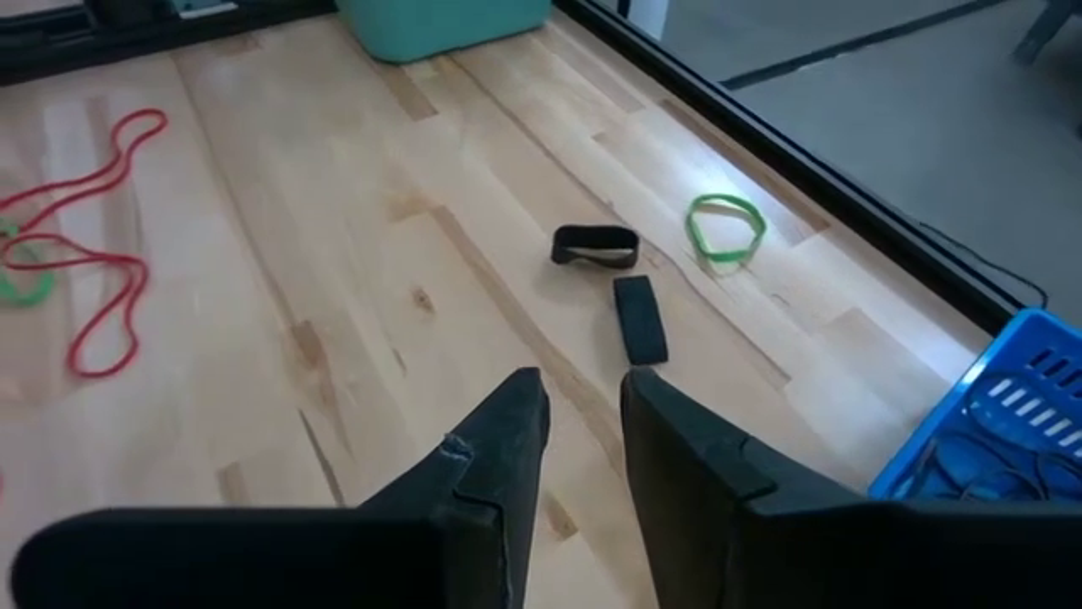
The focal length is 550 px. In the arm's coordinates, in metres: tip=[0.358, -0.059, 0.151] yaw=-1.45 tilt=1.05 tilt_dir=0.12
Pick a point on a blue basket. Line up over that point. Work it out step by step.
Blue basket: pixel (1001, 425)
Going straight down, the gripper lands at: (560, 583)
Offset right in the picture ≈ 0.229 m
Offset up in the picture ≈ 0.074 m
Picture right, in the arm's axes = (cos(yaw), sin(yaw)) = (cos(-1.45), sin(-1.45)) = (0.121, -0.993)
Picture up, in the arm's axes = (-sin(yaw), cos(yaw)) = (0.993, 0.121)
Move = offset right × picture right + offset up × picture up = 0.229 × (0.121, -0.993) + 0.074 × (0.993, 0.121) = (0.101, -0.218) m
Goal = tip + move = (0.358, -0.059) + (0.101, -0.218) = (0.459, -0.277) m
Distance to move = √(0.101² + (-0.218)²) = 0.240 m
Lined up to begin with (within 0.02 m)? 0.240 ≥ 0.02, so no
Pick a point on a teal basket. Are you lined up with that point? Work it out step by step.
Teal basket: pixel (408, 31)
Going straight down, the gripper lands at: (560, 583)
Offset right in the picture ≈ -0.119 m
Offset up in the picture ≈ 0.403 m
Picture right, in the arm's axes = (cos(yaw), sin(yaw)) = (cos(-1.45), sin(-1.45)) = (0.121, -0.993)
Picture up, in the arm's axes = (-sin(yaw), cos(yaw)) = (0.993, 0.121)
Move = offset right × picture right + offset up × picture up = -0.119 × (0.121, -0.993) + 0.403 × (0.993, 0.121) = (0.386, 0.167) m
Goal = tip + move = (0.358, -0.059) + (0.386, 0.167) = (0.744, 0.108) m
Distance to move = √(0.386² + 0.167²) = 0.421 m
Lined up (within 0.02 m)? 0.421 ≥ 0.02, so no
